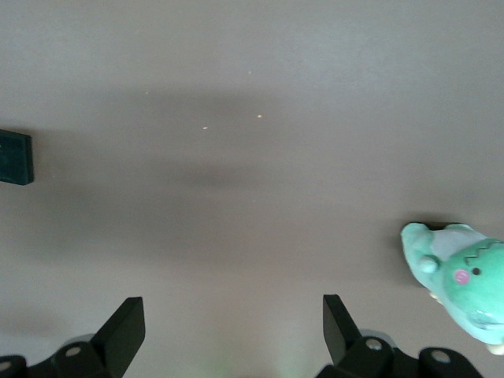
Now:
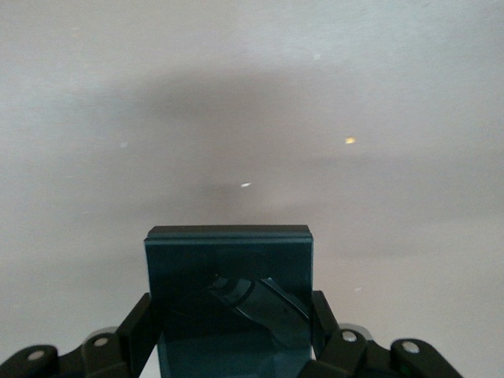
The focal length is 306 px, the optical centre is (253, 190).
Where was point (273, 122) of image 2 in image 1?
[225, 98]
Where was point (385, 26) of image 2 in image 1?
[282, 65]
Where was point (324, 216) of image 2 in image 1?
[242, 153]
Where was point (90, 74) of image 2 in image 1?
[140, 52]
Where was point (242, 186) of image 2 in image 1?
[204, 127]
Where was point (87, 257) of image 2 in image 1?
[108, 152]
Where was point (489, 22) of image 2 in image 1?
[326, 75]
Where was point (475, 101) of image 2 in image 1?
[319, 109]
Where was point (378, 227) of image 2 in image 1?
[269, 165]
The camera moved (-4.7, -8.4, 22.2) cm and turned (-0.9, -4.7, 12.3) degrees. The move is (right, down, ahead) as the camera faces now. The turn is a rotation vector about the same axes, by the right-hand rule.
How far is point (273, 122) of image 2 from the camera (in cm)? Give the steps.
Same point in image 1: (225, 98)
Lens distortion: small
Without the rotation = (225, 98) rotated by (0.9, 4.7, -12.3) degrees = (231, 99)
Disparity in x = 231 - 273 = -42 px
Pixels from centre = 231 - 253 = -22 px
Depth = (focal length * move right - pixels from centre * move ahead) / disparity = (306 * (-4.7) - (-22) * 22.2) / (-42) = (-1438.2 - (-488.4)) / (-42) = -949.8 / (-42) = 22.6 cm
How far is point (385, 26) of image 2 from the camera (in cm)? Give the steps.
Same point in image 1: (282, 65)
Lens distortion: small
Without the rotation = (282, 65) rotated by (0.9, 4.7, -12.3) degrees = (279, 52)
Disparity in x = 279 - 385 = -106 px
Pixels from centre = 279 - 253 = 26 px
Depth = (focal length * move right - pixels from centre * move ahead) / disparity = (306 * (-4.7) - 26 * 22.2) / (-106) = (-1438.2 - 577.2) / (-106) = -2015.4 / (-106) = 19.0 cm
